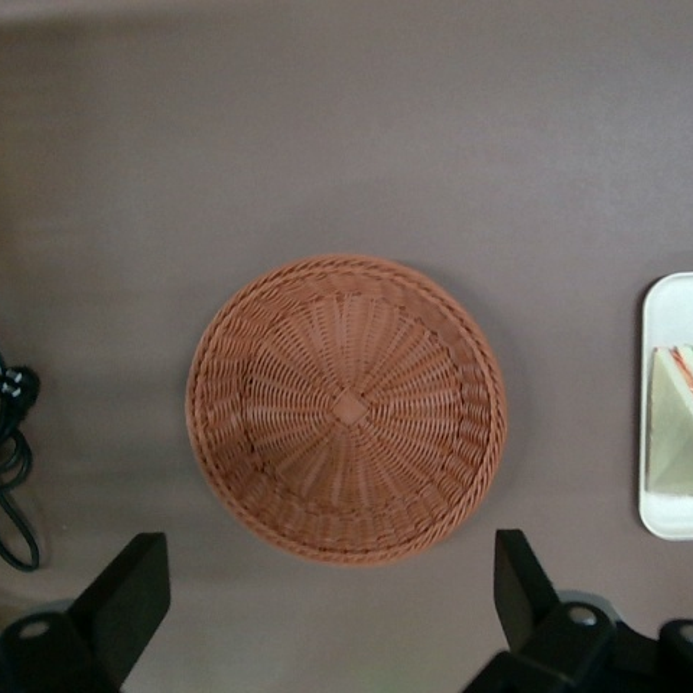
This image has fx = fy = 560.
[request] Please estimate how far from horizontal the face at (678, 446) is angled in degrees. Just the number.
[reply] 79
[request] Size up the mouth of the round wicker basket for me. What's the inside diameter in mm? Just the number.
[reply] 273
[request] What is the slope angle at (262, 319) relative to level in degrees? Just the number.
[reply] 51
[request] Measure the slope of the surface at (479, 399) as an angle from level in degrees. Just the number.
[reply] 54
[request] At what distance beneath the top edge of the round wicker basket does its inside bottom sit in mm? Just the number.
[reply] 43
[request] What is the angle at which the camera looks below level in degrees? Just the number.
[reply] 77
